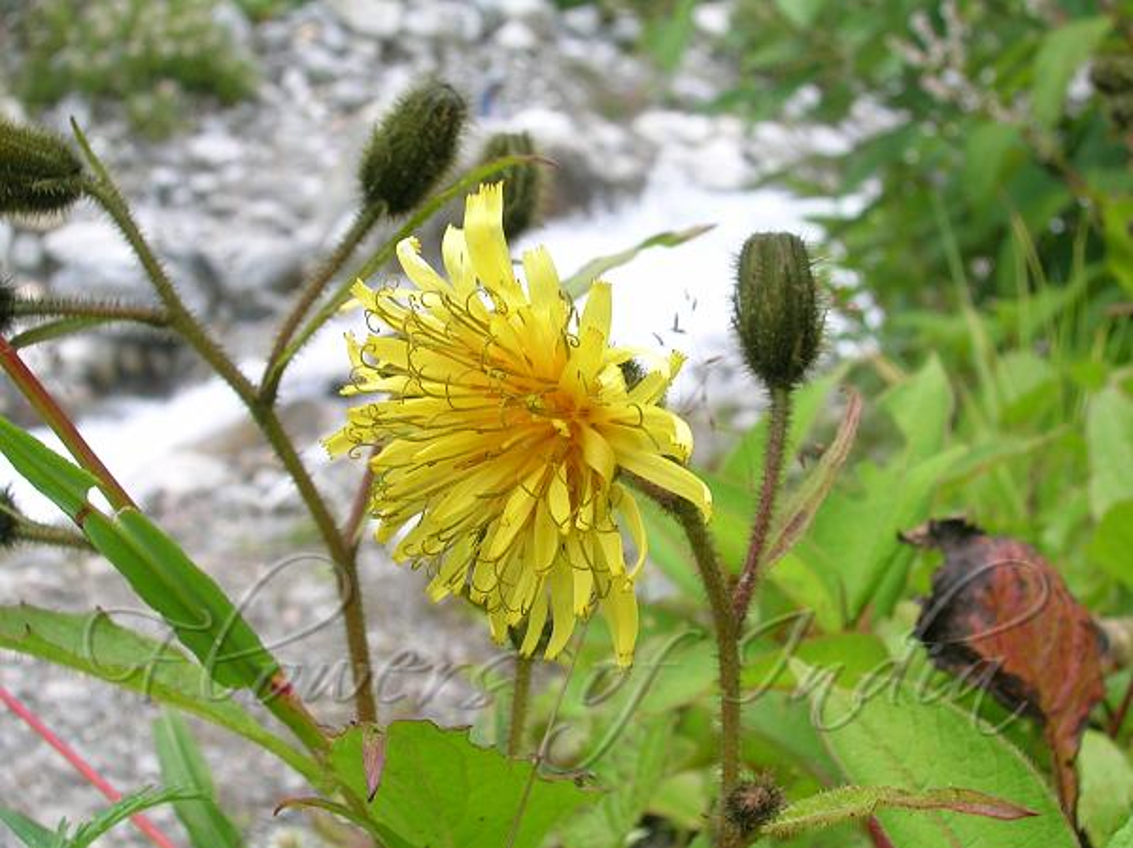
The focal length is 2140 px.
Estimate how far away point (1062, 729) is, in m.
0.21
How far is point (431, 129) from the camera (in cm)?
21.6
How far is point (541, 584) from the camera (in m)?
0.18
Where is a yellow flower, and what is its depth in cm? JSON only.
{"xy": [512, 437], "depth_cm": 18.1}
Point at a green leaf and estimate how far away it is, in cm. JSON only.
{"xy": [882, 799], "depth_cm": 17.1}
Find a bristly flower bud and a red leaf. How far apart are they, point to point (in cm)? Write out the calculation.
Bristly flower bud: at (777, 308), depth ≈ 19.4 cm
Red leaf: at (1014, 633), depth ≈ 21.4 cm
Gap in the image plane ≈ 4.1 cm
Depth gap = 21.4 − 19.4 = 2.0 cm
Distance = √(gap in the image plane² + depth gap²) = √(4.1² + 2.0²) = 4.6 cm
